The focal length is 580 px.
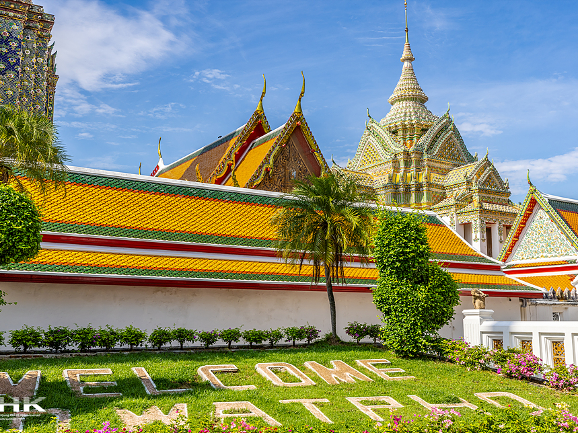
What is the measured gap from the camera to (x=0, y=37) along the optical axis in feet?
80.5

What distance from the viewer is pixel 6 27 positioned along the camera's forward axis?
2472 centimetres

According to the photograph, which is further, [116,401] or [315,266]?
[315,266]

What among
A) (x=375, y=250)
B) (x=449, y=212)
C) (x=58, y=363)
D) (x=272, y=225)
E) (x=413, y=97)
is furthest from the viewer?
(x=413, y=97)

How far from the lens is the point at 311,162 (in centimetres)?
2237

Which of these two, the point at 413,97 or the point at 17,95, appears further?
the point at 413,97

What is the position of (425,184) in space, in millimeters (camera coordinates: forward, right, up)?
(38726, 9120, 2135)

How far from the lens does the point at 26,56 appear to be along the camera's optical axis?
2476cm

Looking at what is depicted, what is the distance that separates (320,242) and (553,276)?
11.2 metres

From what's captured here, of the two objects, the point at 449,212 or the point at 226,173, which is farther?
the point at 449,212

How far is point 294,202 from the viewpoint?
15.4 m

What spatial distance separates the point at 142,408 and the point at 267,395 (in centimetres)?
216

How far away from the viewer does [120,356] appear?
12.5 m

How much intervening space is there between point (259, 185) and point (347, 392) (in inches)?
472

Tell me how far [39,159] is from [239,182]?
419 inches

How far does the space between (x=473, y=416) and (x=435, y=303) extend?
4838mm

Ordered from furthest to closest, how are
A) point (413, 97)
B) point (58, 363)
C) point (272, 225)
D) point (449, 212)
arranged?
point (413, 97) → point (449, 212) → point (272, 225) → point (58, 363)

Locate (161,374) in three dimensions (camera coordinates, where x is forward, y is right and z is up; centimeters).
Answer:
(1072, -236, -293)

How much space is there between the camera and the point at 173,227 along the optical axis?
17.2 metres

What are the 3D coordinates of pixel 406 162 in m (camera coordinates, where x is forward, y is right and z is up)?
(40.03, 8.08, 3.74)

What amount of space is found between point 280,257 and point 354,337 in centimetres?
337

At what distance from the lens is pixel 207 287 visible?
51.5ft

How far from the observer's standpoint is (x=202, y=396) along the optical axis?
9497 mm
